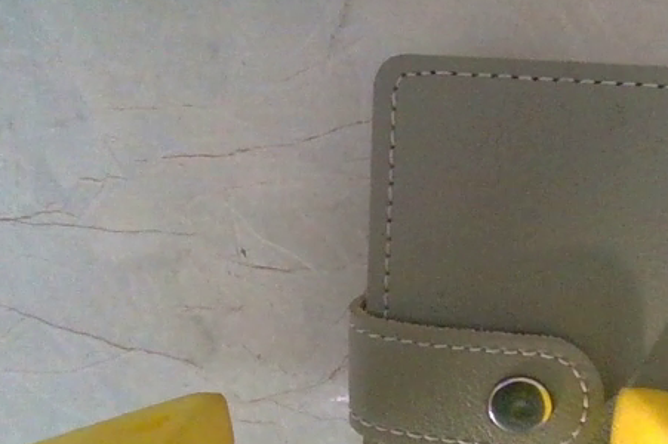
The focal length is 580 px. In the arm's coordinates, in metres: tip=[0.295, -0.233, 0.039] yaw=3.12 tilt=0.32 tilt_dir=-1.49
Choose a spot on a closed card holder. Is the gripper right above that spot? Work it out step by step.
Closed card holder: at (618, 215)
Spot straight below the gripper: (420, 421)
Offset right in the image ~ 0.030 m
Offset up in the image ~ 0.034 m
Image right, in the arm's axes = (cos(yaw), sin(yaw)) = (cos(3.12), sin(3.12)) = (-1.000, 0.022)
Image up, in the arm's axes = (-sin(yaw), cos(yaw)) = (-0.022, -1.000)
Move = offset right * image right + offset up * image up = 0.030 * (-1.000, 0.022) + 0.034 * (-0.022, -1.000) = (-0.031, -0.033) m
Goal = tip + move = (0.295, -0.233) + (-0.031, -0.033) = (0.264, -0.266) m
Distance to move = sqrt((-0.031)**2 + (-0.033)**2) = 0.045 m
Lined up (within 0.02 m)? 0.045 >= 0.02, so no
